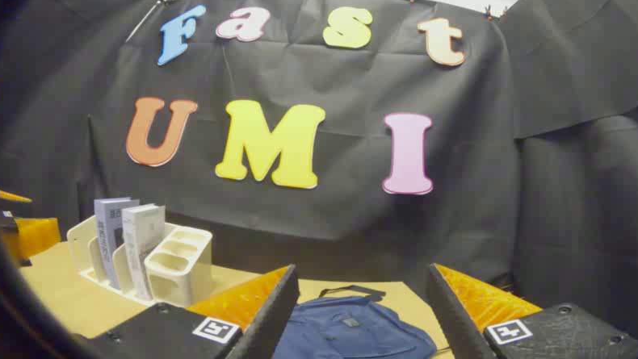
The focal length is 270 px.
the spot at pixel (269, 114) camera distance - 87 cm
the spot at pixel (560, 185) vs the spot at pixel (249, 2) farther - the spot at pixel (249, 2)
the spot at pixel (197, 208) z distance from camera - 83 cm
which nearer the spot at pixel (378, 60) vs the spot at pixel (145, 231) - the spot at pixel (145, 231)
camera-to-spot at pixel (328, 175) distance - 83 cm
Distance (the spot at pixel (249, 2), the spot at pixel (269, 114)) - 68 cm
